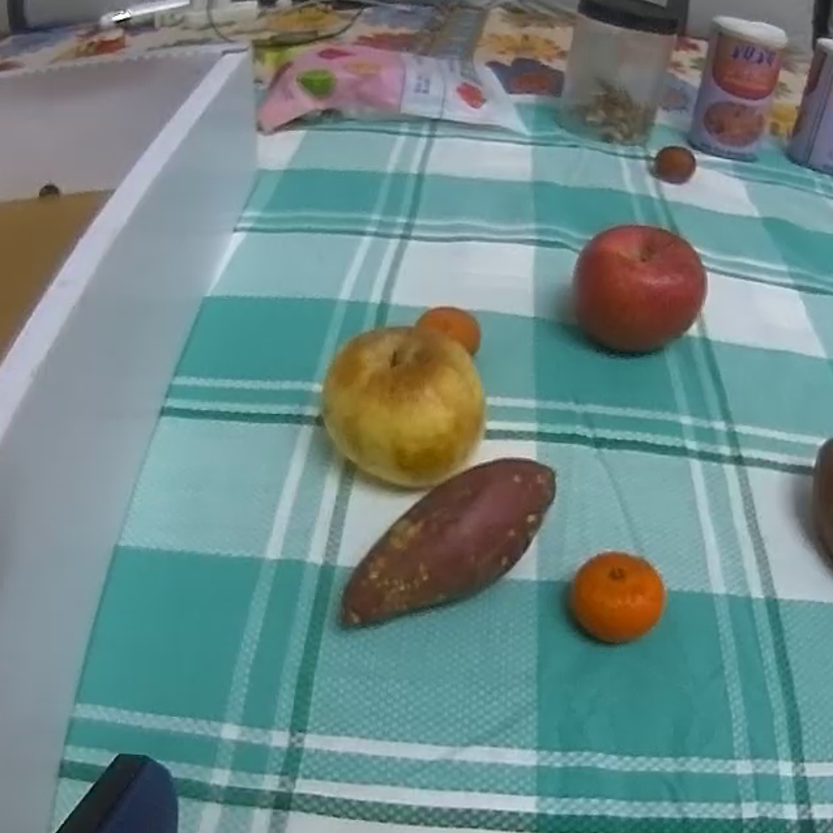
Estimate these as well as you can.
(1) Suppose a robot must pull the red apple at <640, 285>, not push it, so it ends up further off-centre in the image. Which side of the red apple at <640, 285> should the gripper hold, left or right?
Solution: Right.
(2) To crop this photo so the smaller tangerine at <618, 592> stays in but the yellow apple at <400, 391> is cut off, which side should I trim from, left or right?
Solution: Left.
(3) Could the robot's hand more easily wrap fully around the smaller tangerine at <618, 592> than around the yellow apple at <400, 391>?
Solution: Yes.
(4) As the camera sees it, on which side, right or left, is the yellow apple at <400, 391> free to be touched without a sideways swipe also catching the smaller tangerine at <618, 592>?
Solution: Left.
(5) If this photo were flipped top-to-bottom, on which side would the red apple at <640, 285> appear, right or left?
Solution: Right.
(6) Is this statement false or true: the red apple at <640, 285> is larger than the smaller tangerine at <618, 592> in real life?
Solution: True.
